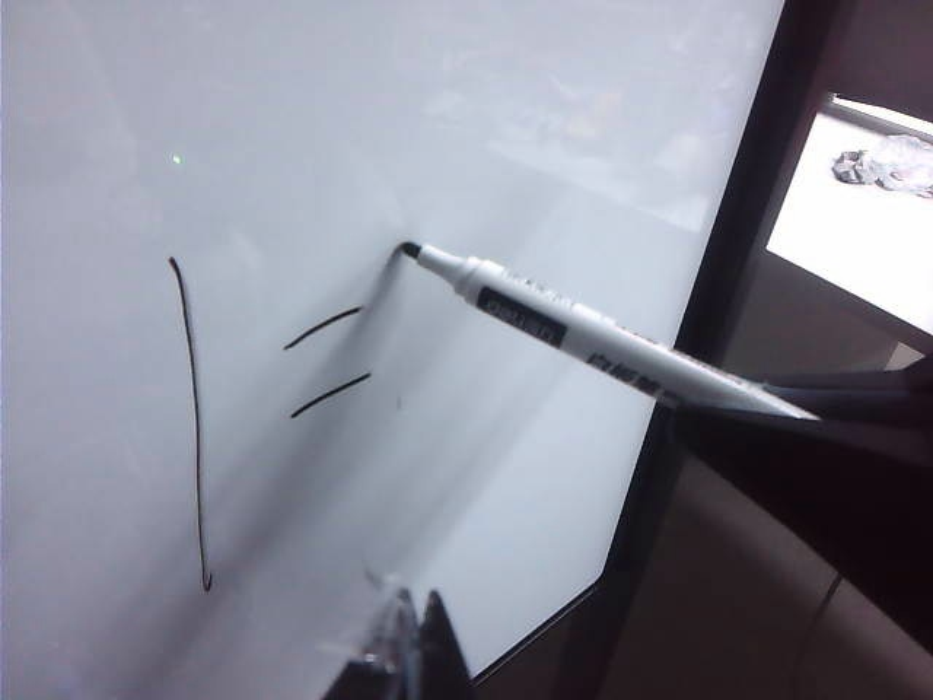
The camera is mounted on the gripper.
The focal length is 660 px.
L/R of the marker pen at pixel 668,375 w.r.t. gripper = right
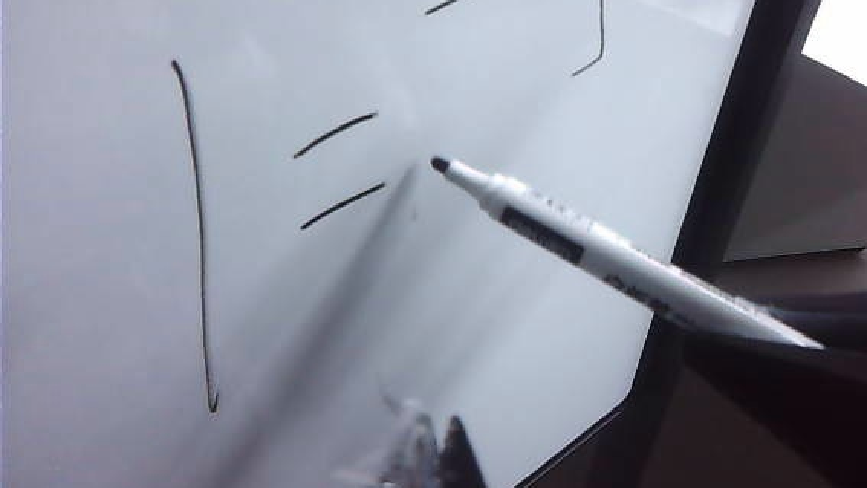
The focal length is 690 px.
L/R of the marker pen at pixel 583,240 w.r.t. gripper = right
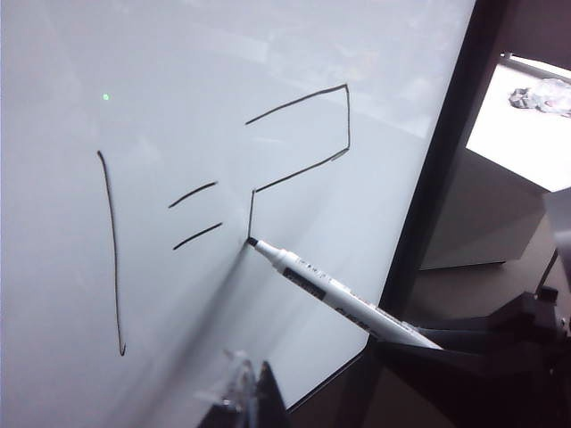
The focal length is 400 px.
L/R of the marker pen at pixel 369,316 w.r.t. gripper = right
